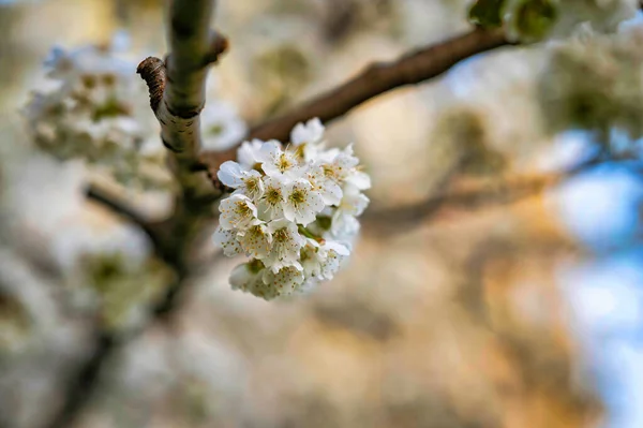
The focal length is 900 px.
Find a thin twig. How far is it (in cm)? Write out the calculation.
Location: (371, 86)
Opposite edges: (202, 161), (499, 30)
Span in the image = sqrt((499 - 202)**2 + (161 - 30)**2) = 325 px
Real span ~ 15.4 cm
Depth = focal length * real span / span in the image = 900 * 15.4 / 325 = 42.6 cm
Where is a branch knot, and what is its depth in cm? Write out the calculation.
Location: (153, 78)
Opposite edges: (150, 57), (155, 112)
Span in the image = sqrt((155 - 150)**2 + (112 - 57)**2) = 55 px
Real span ~ 2.1 cm
Depth = focal length * real span / span in the image = 900 * 2.1 / 55 = 34.4 cm
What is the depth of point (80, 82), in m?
0.462
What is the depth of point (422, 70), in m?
0.420
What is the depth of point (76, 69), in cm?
46.1
